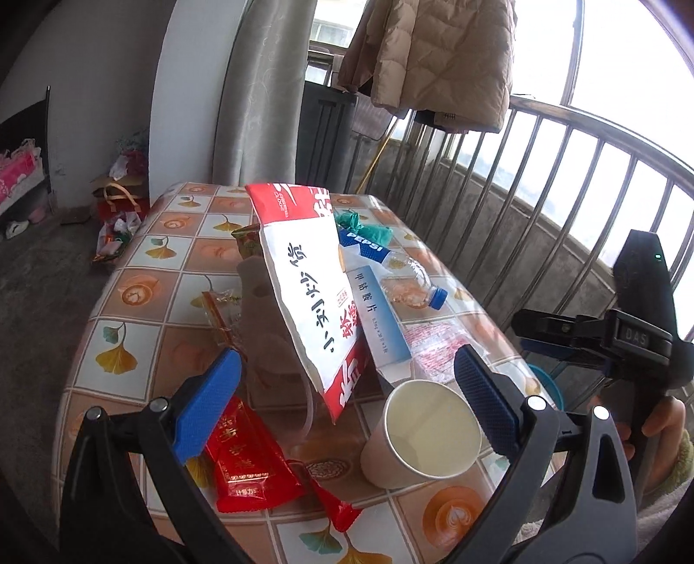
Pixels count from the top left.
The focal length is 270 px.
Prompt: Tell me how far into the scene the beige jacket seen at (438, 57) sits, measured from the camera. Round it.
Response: 69 cm

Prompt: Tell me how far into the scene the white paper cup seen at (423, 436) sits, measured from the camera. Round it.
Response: 19 cm

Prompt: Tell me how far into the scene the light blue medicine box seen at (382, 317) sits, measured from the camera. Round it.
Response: 24 cm

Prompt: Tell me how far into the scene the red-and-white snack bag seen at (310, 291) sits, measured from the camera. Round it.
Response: 18 cm

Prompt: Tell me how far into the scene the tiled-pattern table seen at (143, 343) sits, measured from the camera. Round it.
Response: 21 cm

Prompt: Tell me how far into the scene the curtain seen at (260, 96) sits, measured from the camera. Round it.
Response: 77 cm

